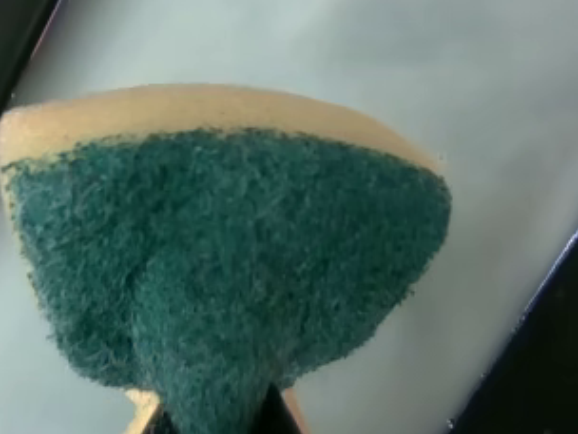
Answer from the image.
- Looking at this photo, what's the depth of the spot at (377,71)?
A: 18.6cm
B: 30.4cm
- A: 18.6cm
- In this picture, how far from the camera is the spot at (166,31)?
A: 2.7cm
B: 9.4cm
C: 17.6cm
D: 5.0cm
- C: 17.6cm
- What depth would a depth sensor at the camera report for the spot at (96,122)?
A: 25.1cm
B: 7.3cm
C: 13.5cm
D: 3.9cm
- B: 7.3cm
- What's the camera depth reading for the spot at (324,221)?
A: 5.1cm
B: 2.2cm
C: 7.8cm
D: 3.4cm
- C: 7.8cm
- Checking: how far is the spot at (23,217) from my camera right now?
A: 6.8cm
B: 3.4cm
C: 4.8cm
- A: 6.8cm
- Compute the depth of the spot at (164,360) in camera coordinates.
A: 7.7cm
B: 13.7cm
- A: 7.7cm
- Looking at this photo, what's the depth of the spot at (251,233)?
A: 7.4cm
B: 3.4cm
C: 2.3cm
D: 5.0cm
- A: 7.4cm
